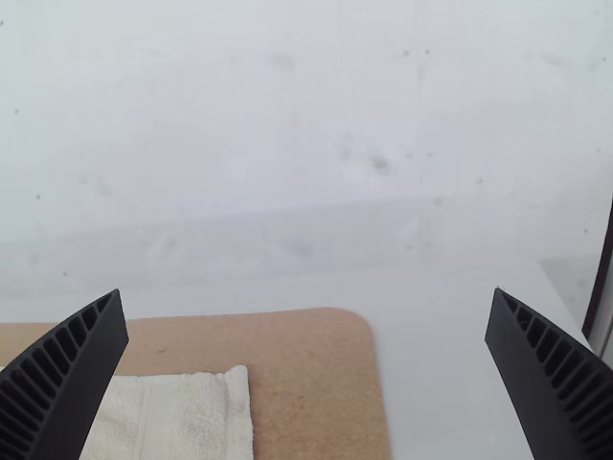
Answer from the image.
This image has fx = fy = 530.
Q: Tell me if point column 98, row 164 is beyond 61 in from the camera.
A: no
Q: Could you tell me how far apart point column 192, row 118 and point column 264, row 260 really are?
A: 10 in
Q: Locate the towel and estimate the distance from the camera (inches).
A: column 192, row 413, 14 in
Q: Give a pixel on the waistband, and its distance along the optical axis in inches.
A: I don't see the waistband anywhere in the frame.
